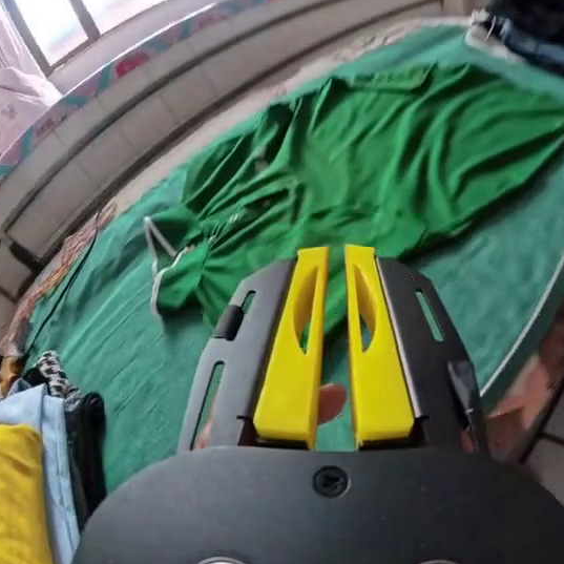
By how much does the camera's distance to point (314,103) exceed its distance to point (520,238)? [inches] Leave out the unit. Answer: 14.8
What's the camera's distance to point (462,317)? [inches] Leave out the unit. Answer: 10.6
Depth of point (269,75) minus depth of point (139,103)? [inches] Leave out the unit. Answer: 10.0
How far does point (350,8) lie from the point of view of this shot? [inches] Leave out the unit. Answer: 52.9
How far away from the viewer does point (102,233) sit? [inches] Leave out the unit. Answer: 29.5
